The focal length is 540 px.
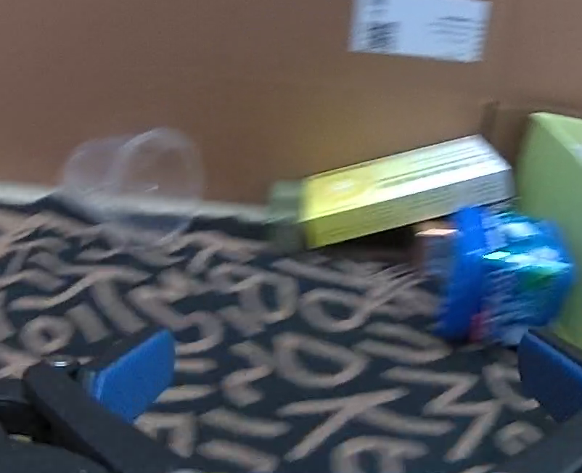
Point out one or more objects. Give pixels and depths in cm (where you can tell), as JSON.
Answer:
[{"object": "flat yellow-green carton", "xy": [400, 192], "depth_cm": 30.2}, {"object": "blue packet", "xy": [502, 272], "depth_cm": 23.8}, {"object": "clear plastic cup", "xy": [139, 163]}]

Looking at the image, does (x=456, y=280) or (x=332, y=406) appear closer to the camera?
(x=332, y=406)

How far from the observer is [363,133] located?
1.125 ft

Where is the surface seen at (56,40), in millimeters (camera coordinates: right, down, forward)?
(-151, -120, 303)

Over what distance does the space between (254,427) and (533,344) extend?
5.03 inches

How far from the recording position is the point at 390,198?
0.989 feet

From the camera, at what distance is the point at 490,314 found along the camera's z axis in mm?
251

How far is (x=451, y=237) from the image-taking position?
290 mm

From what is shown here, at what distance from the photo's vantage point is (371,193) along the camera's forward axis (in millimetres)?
313

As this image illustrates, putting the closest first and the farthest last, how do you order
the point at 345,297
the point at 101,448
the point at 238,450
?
the point at 101,448
the point at 238,450
the point at 345,297

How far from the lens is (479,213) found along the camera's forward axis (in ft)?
0.886

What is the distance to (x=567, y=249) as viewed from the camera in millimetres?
270

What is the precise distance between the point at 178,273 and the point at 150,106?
0.112 meters

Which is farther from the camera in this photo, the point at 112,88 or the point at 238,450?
the point at 112,88

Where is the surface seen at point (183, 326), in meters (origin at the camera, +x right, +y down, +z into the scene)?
(-0.052, 0.044, 0.256)

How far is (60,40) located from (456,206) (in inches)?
10.35

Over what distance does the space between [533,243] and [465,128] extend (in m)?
0.121

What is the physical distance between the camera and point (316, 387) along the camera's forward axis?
0.232 metres
